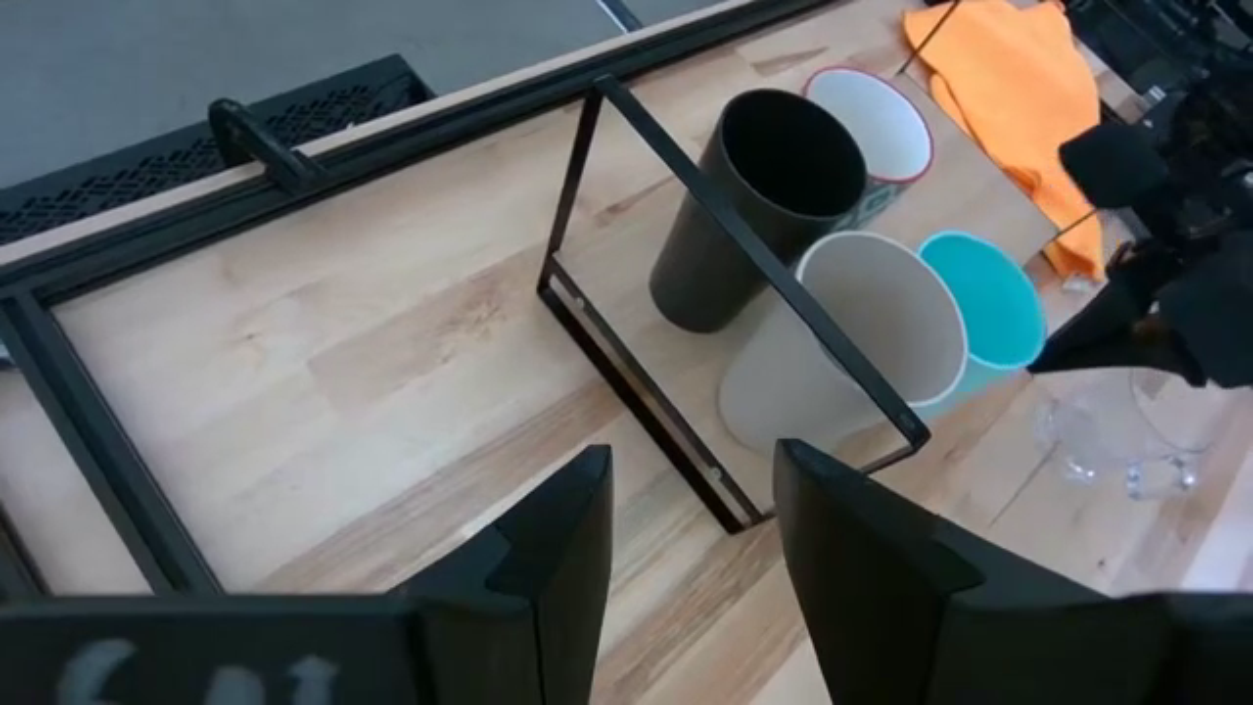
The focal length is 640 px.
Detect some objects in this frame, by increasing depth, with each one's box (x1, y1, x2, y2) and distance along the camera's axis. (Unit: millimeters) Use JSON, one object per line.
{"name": "black metal frame", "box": [0, 0, 842, 595], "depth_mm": 304}
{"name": "white cup", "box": [719, 231, 969, 454], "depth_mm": 312}
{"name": "black cup", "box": [650, 90, 867, 333], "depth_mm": 333}
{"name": "turquoise cup", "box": [916, 231, 1047, 419], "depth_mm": 352}
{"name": "white cup", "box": [803, 67, 934, 229], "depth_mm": 365}
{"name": "black metal frame", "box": [536, 76, 930, 535], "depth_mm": 376}
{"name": "clear glass mug", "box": [1036, 368, 1226, 499], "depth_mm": 533}
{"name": "orange cloth", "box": [903, 0, 1104, 280], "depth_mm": 681}

